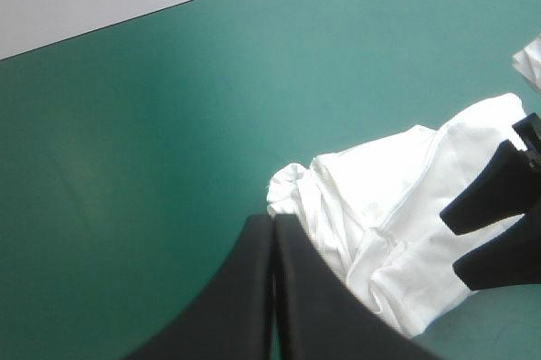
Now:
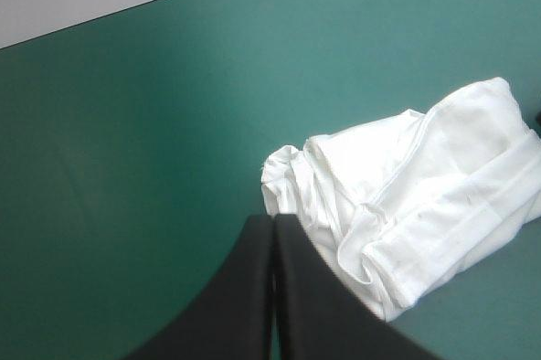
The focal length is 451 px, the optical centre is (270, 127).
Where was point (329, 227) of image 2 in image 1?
[336, 249]
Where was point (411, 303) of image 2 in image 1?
[421, 331]
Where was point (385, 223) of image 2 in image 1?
[394, 246]
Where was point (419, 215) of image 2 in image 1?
[431, 238]
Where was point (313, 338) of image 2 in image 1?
on the gripper
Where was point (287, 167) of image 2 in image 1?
[293, 187]
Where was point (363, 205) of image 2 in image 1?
[372, 229]
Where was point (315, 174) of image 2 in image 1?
[322, 195]
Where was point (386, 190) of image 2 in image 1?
[395, 213]
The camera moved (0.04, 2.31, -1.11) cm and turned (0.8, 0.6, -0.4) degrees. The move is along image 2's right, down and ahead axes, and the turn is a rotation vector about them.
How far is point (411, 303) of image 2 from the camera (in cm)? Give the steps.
In image 1: (421, 331)
Lens distortion: small
Without the rotation = (421, 331) rotated by (-0.8, -0.6, 0.4) degrees = (415, 339)
Shift in y = 339 - 303 = 36 px
Pixels from centre = 339 - 127 = 212 px
Depth = (focal length × move down - pixels from centre × move ahead) / shift = (451 × 2.31 - 212 × (-1.11)) / 36 = (1041.81 - (-235.32)) / 36 = 1277.13 / 36 = 35.5 cm
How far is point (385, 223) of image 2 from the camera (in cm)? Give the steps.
In image 1: (394, 246)
Lens distortion: small
Without the rotation = (394, 246) rotated by (-0.8, -0.6, 0.4) degrees = (389, 253)
Shift in y = 253 - 223 = 30 px
Pixels from centre = 253 - 127 = 126 px
Depth = (focal length × move down - pixels from centre × move ahead) / shift = (451 × 2.31 - 126 × (-1.11)) / 30 = (1041.81 - (-139.86)) / 30 = 1181.67 / 30 = 39.4 cm
